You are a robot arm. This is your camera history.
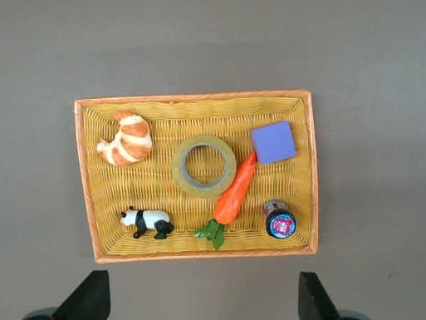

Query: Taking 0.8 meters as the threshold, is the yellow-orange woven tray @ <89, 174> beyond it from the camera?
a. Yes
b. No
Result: b
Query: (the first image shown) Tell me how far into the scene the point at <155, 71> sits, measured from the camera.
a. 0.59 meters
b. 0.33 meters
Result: a
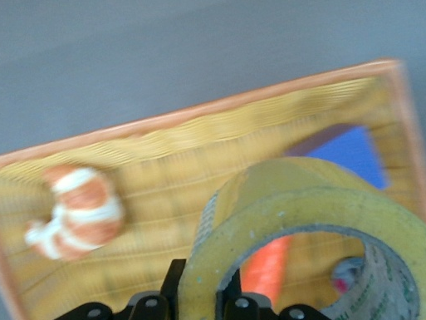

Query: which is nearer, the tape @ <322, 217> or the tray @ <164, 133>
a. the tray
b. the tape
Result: b
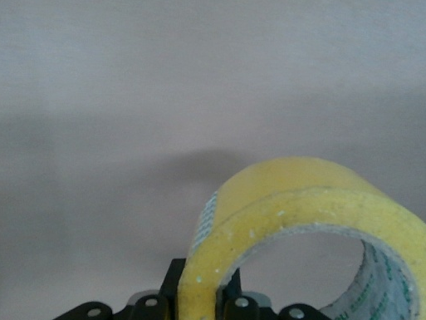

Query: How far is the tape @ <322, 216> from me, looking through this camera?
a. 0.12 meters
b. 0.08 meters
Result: a
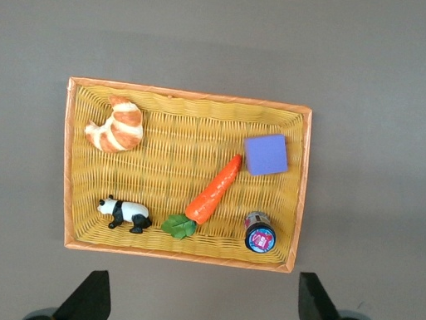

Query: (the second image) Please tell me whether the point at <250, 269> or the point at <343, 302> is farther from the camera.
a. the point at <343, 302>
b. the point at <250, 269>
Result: b
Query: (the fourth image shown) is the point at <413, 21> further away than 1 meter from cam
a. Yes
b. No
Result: b
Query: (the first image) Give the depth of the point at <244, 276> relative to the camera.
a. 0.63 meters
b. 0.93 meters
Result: a
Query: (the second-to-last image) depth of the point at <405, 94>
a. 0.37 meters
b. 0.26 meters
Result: b
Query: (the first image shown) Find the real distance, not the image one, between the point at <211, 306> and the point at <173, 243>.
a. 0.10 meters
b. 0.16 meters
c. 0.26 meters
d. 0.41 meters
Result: b
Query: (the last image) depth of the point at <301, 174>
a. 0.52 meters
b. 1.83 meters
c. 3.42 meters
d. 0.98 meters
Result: a
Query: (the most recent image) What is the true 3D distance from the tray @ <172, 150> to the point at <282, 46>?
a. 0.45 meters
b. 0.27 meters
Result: b
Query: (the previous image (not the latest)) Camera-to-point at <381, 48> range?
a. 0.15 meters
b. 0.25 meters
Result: b
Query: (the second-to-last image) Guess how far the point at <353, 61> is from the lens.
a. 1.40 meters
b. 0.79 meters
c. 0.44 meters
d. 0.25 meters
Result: d
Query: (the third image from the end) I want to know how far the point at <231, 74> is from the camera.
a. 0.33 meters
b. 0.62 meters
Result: a
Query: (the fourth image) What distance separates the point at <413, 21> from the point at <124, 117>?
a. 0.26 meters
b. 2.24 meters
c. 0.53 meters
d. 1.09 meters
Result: c
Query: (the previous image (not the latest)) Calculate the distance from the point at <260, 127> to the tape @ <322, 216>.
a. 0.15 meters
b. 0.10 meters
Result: a
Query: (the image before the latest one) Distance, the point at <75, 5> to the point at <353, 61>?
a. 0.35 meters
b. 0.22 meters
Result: b
